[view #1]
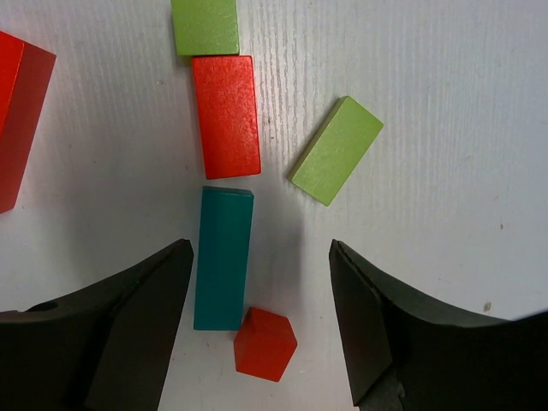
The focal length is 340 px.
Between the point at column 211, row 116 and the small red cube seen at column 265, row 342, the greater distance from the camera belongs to the small red cube seen at column 265, row 342.
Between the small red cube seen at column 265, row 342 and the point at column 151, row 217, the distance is 3.4 inches.
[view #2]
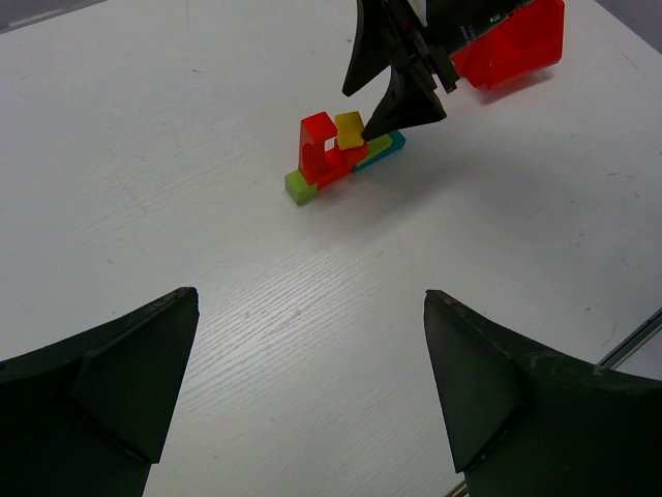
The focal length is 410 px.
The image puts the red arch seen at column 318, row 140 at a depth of 14.1 inches.
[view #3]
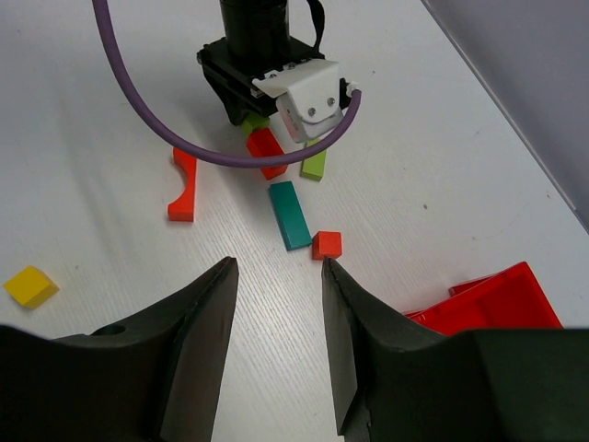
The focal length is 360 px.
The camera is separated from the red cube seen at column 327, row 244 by 14.7 inches.
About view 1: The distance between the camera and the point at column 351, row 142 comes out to 6.5 inches.
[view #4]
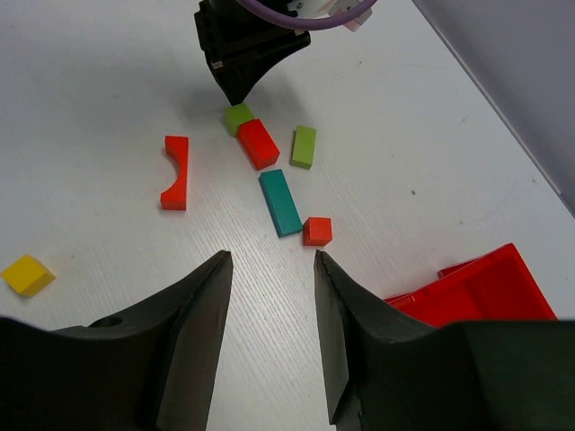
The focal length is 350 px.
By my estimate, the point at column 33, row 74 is 15.2 inches from the camera.
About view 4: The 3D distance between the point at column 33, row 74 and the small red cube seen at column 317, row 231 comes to 14.1 inches.
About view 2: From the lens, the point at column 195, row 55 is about 20.0 inches away.
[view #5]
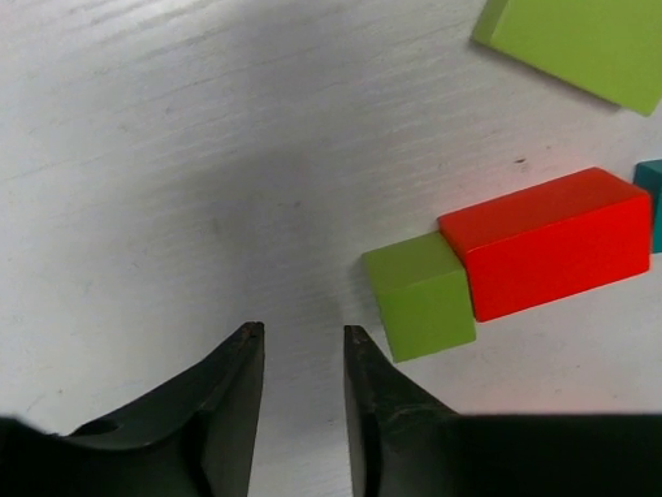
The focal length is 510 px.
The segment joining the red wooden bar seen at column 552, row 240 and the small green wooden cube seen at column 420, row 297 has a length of 1.5 inches.
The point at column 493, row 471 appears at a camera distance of 1.2 inches.
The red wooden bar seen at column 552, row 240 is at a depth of 5.3 inches.
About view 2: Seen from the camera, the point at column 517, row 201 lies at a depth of 18.2 inches.
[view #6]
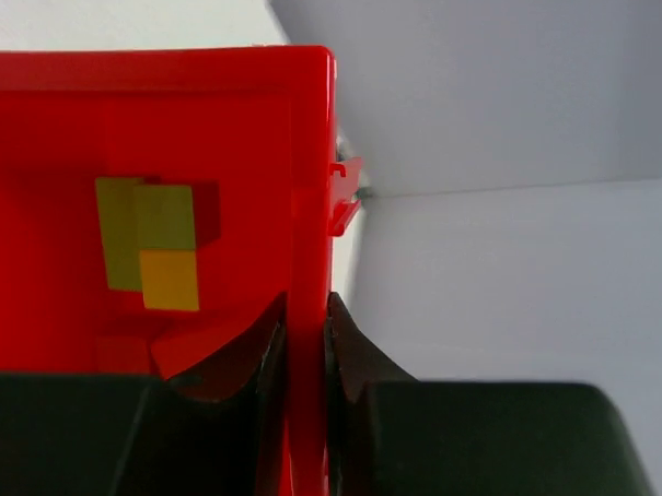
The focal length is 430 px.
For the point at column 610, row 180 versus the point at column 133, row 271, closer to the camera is the point at column 133, row 271.
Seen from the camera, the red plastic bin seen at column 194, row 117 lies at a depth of 6.6 inches.
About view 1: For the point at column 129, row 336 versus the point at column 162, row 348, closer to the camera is the point at column 129, row 336.
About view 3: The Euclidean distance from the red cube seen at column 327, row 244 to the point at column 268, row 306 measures 3.4 inches.
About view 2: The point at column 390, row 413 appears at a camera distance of 14.3 inches.
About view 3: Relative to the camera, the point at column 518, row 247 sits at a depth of 18.3 inches.
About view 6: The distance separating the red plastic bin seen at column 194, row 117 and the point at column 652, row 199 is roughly 23.2 inches.
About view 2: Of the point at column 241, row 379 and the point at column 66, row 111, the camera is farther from the point at column 66, row 111.
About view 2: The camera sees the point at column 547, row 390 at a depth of 2.6 inches.
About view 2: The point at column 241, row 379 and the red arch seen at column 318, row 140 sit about 8.8 inches from each other.
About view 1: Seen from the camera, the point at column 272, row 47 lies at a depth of 6.3 inches.
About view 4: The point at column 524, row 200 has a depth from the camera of 19.2 inches.
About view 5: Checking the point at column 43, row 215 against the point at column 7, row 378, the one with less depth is the point at column 43, row 215.
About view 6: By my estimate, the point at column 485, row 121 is 20.3 inches from the camera.
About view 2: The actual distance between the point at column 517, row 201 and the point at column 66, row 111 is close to 20.8 inches.
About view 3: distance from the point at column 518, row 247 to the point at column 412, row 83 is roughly 10.6 inches
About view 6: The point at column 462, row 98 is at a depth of 19.5 inches.
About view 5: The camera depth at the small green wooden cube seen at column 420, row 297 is 5.4 inches.
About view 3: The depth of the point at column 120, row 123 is 15.4 inches.
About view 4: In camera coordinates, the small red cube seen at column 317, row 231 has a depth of 14.8 inches.
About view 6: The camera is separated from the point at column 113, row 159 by 6.9 inches.
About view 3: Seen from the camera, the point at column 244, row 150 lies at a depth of 16.4 inches.
